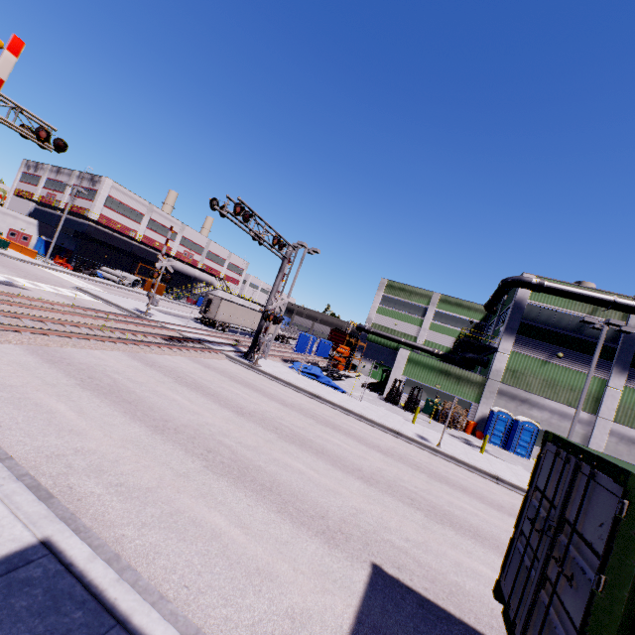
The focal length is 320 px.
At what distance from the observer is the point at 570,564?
10.1ft

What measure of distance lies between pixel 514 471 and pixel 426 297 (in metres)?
31.5

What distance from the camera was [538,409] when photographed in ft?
87.3

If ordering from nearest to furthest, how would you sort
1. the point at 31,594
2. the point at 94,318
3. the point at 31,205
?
the point at 31,594
the point at 94,318
the point at 31,205

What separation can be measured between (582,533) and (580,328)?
3068cm

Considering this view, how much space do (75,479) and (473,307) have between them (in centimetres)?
4695

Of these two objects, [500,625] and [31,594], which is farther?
[500,625]

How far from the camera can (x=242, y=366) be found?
820 inches

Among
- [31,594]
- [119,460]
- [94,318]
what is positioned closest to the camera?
[31,594]

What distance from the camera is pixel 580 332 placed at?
1047 inches

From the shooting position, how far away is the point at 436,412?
28.0 m

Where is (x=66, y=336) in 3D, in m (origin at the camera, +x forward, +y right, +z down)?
(13.01, -10.26, 0.79)

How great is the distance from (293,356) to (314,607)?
103ft

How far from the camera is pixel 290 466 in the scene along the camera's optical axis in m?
8.95

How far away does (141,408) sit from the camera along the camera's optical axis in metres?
9.20

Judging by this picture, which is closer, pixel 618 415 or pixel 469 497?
pixel 469 497

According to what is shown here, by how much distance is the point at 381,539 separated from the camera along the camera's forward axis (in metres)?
7.05

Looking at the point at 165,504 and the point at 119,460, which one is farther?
the point at 119,460

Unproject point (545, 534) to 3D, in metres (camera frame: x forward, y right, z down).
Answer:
(3.50, 2.51, 2.39)

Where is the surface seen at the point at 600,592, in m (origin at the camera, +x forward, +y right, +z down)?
(2.54, 2.26, 2.20)

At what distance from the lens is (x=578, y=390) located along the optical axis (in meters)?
25.9

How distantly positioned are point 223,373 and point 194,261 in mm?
59531

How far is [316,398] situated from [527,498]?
49.1 ft
